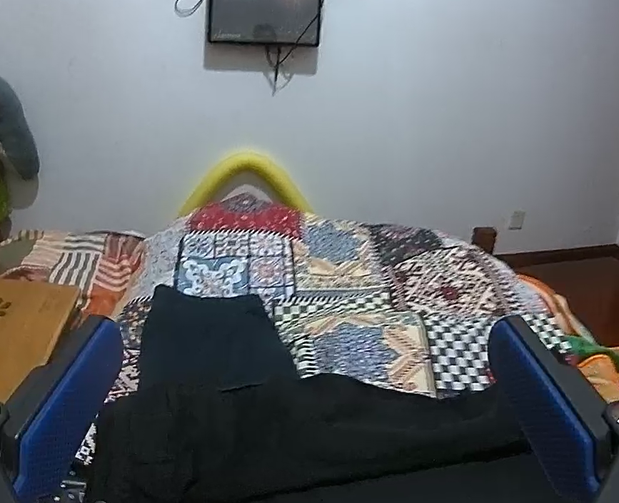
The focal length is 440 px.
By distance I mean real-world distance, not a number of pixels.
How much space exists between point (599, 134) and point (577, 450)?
239.5 centimetres

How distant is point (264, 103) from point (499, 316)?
3.917 feet

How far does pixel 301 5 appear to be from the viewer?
1355 millimetres

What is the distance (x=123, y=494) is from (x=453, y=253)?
2.381ft

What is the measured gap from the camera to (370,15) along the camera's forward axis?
4.817ft

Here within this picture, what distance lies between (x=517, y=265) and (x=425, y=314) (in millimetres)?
1624

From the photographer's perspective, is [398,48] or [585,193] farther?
[585,193]

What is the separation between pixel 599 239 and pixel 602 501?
8.784 feet

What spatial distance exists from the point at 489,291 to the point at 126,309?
0.652 metres

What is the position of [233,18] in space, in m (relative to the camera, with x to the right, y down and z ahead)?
(-0.262, -0.797, 1.343)

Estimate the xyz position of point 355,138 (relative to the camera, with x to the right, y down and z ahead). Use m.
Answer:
(0.180, -0.440, 1.676)

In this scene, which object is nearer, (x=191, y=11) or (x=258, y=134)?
(x=191, y=11)

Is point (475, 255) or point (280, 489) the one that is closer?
point (280, 489)

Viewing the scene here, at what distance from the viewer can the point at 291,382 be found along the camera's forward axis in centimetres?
49.7

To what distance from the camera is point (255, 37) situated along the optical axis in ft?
4.539

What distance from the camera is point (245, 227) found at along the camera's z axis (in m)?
0.902

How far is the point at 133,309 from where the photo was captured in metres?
0.731

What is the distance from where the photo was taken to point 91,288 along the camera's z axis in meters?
0.917

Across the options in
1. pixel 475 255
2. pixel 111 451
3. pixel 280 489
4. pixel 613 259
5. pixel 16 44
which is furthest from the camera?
pixel 613 259

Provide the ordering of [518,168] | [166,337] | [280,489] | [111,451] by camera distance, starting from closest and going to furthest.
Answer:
1. [280,489]
2. [111,451]
3. [166,337]
4. [518,168]

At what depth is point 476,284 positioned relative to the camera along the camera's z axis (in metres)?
0.770

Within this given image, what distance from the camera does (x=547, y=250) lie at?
211.6cm

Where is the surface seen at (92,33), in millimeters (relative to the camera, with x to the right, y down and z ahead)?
(-807, -781, 1328)
